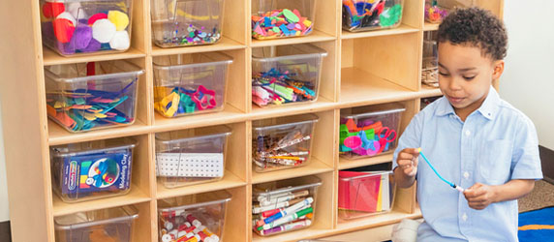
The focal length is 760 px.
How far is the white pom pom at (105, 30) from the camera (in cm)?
197.7
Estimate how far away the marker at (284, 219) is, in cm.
242.2
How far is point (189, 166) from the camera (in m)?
2.242
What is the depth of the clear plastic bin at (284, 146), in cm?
237.5
